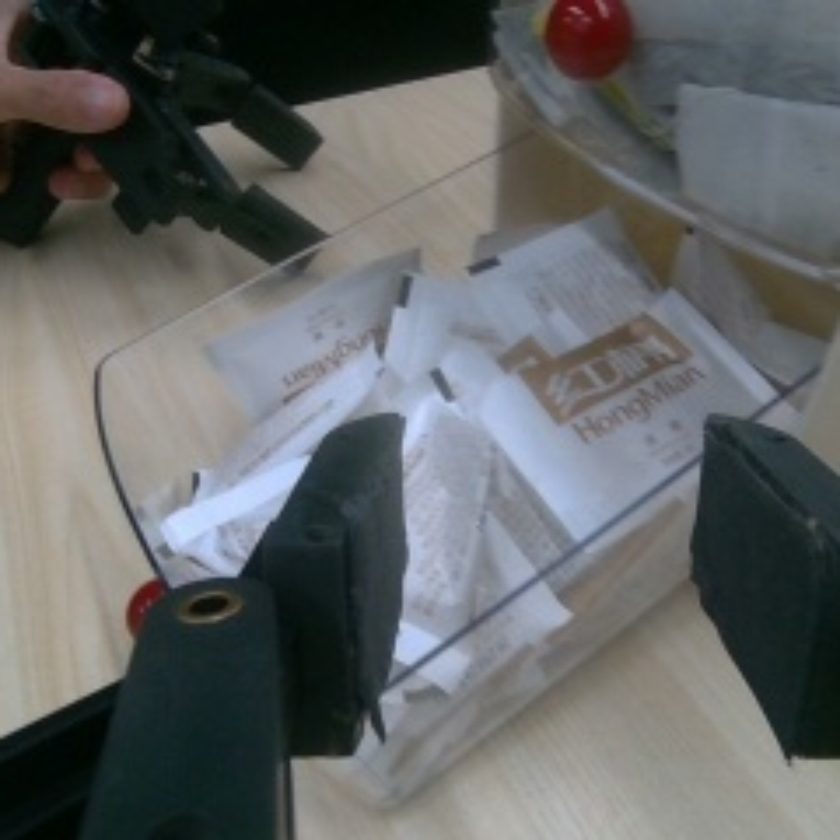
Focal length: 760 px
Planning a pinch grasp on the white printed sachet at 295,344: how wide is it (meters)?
0.023 meters
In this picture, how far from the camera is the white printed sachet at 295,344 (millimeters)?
219 millimeters
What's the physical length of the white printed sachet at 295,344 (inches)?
2.1 inches
